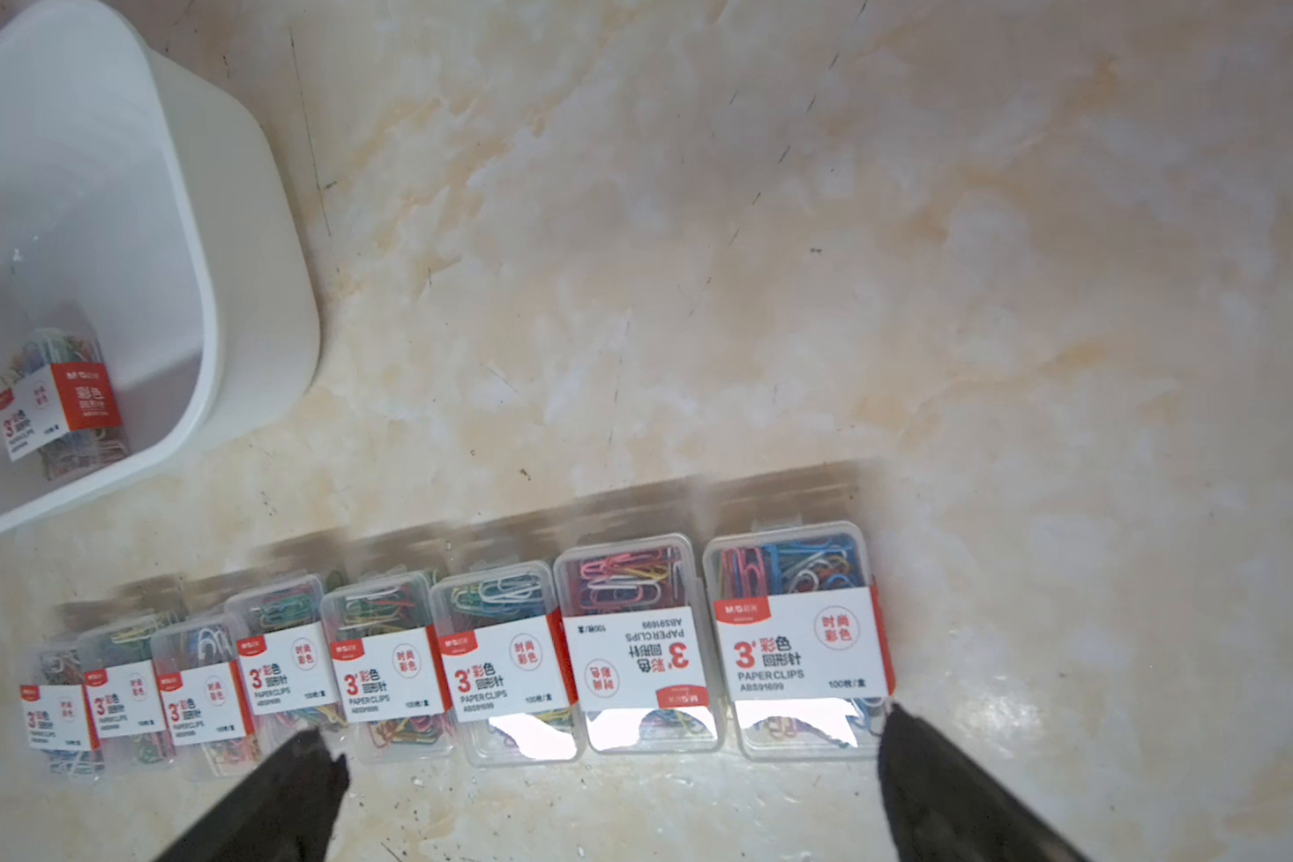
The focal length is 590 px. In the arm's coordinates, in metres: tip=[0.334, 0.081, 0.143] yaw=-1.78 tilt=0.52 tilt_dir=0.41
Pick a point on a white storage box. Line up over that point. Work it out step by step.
White storage box: at (71, 194)
Going straight down, the gripper lands at: (719, 571)
Gap right in the image ≈ -0.337 m
Gap up in the image ≈ 0.151 m
Image right, in the arm's axes = (cos(yaw), sin(yaw)) = (cos(-1.78), sin(-1.78)) = (-0.208, -0.978)
Image up, in the arm's axes = (-sin(yaw), cos(yaw)) = (0.978, -0.208)
Move = gap right · image right + gap up · image up = -0.337 · (-0.208, -0.978) + 0.151 · (0.978, -0.208) = (0.218, 0.298) m
Target = tip + move = (0.334, 0.081) + (0.218, 0.298) = (0.552, 0.379) m
Length of the move = √(0.218² + 0.298²) = 0.369 m
Lined up to begin with (within 0.02 m)? 0.369 ≥ 0.02, so no
